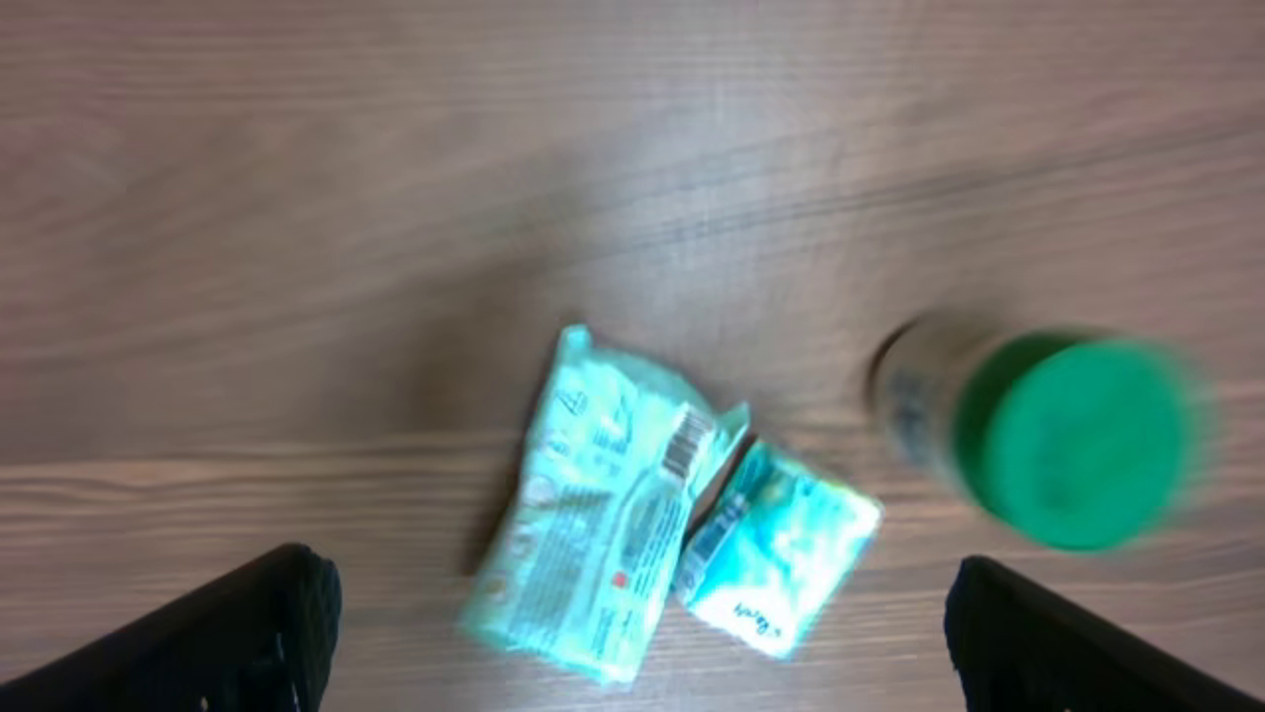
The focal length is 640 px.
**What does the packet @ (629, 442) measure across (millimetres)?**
65 millimetres wide.

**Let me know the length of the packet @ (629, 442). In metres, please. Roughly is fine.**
About 0.12 metres, I think.

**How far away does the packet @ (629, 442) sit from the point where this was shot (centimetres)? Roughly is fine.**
24 centimetres from the camera.

